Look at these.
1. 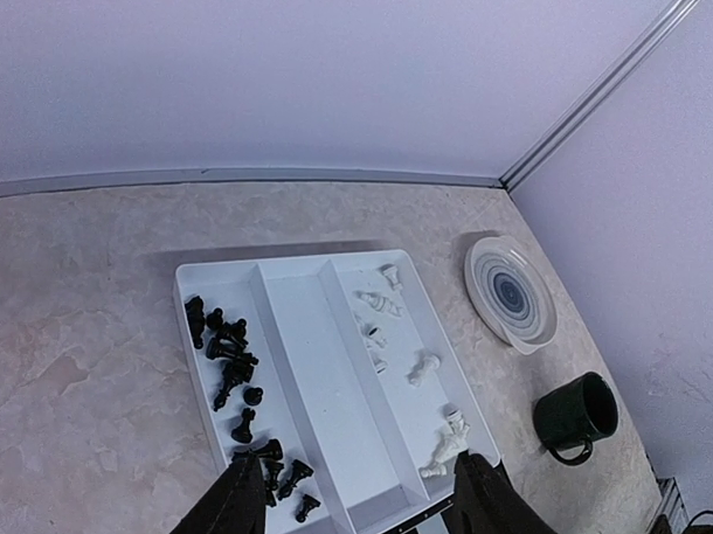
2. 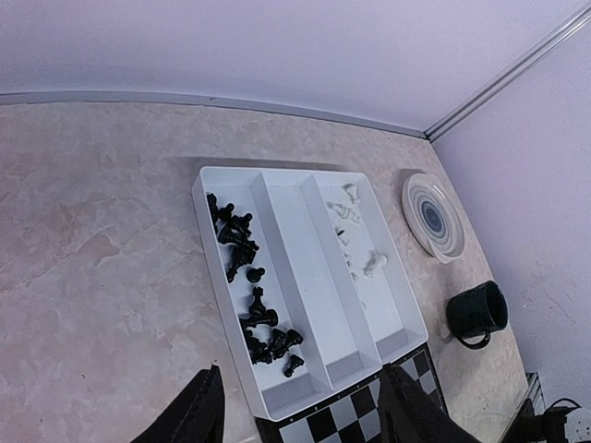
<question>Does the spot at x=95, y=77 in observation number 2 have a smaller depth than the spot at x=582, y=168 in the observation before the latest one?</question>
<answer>Yes</answer>
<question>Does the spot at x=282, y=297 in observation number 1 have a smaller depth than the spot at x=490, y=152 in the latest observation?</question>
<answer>Yes</answer>
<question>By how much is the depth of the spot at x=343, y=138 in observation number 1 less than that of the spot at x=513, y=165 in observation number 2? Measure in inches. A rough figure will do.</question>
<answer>6 in</answer>
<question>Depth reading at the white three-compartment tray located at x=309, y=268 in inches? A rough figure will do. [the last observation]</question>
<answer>About 16 in</answer>
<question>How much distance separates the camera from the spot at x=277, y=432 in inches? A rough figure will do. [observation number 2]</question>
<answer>About 11 in</answer>
